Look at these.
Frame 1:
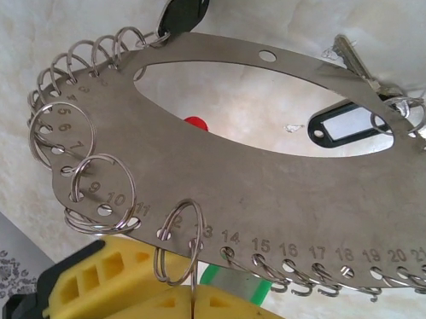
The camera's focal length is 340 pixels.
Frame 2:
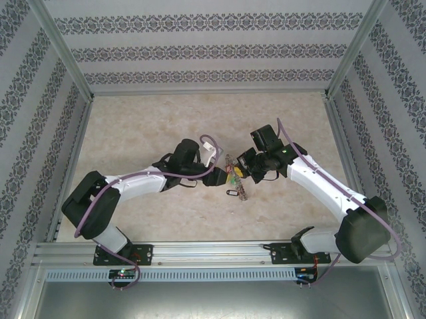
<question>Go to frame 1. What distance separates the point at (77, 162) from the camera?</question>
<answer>Maybe 11.1 centimetres.</answer>
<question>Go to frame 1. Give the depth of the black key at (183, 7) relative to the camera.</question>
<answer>It's roughly 16.6 centimetres from the lens.</answer>
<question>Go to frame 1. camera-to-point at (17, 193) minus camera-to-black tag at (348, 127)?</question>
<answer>The gap is 33.0 centimetres.</answer>
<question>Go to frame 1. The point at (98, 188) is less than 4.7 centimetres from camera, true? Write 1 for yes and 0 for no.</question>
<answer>0</answer>
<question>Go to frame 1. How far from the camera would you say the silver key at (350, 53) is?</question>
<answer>Estimated at 17.1 centimetres.</answer>
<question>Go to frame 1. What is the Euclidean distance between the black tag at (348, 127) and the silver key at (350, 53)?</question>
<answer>About 4.2 centimetres.</answer>
